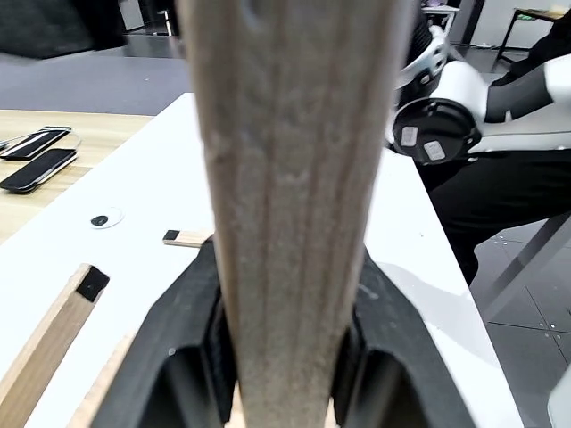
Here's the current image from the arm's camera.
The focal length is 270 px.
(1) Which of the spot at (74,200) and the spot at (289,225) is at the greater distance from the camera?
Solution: The spot at (74,200)
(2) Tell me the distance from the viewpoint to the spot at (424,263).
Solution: Around 40 cm
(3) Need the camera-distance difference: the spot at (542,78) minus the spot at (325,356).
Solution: Around 16 cm
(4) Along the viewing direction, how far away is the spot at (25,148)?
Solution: Around 63 cm
